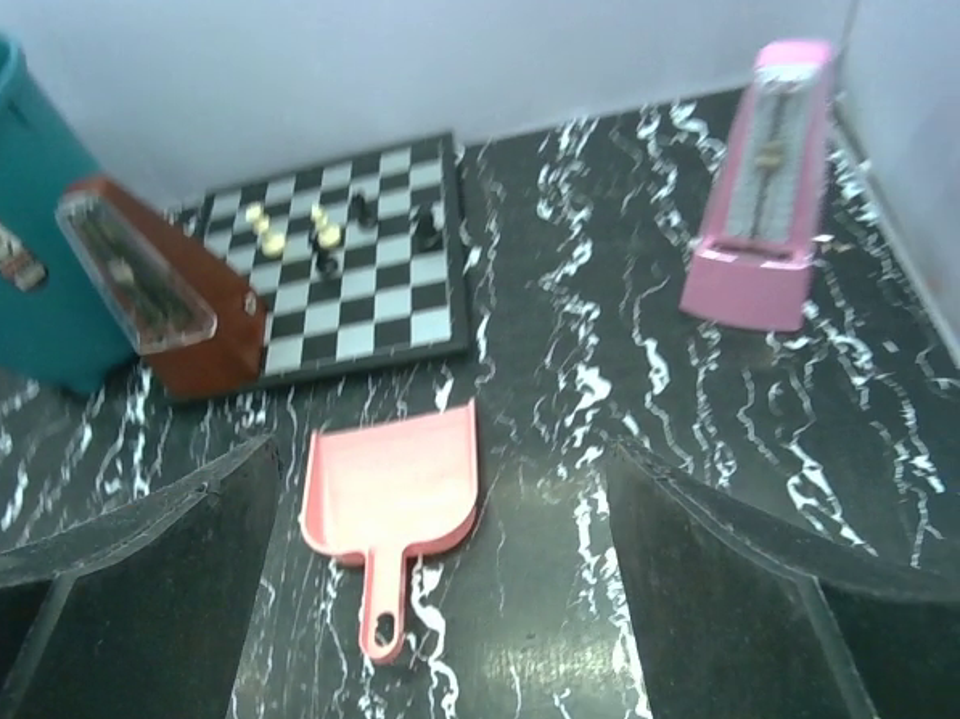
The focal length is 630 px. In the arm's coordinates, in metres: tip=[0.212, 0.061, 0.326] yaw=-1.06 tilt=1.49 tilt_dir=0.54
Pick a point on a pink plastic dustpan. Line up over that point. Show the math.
Pink plastic dustpan: at (389, 496)
Where the gripper would land: (570, 681)
Error right in the picture ≈ -0.128 m
Error up in the picture ≈ 0.139 m
Picture right, in the arm's axes = (cos(yaw), sin(yaw)) = (cos(-1.06), sin(-1.06)) = (0.489, -0.872)
Picture up, in the arm's axes = (-sin(yaw), cos(yaw)) = (0.872, 0.489)
Move = error right × picture right + error up × picture up = -0.128 × (0.489, -0.872) + 0.139 × (0.872, 0.489) = (0.059, 0.180) m
New position = tip + move = (0.212, 0.061) + (0.059, 0.180) = (0.271, 0.241) m
Distance to move = √(0.059² + 0.180²) = 0.189 m
Lined up before the move (within 0.02 m)? 0.189 ≥ 0.02, so no
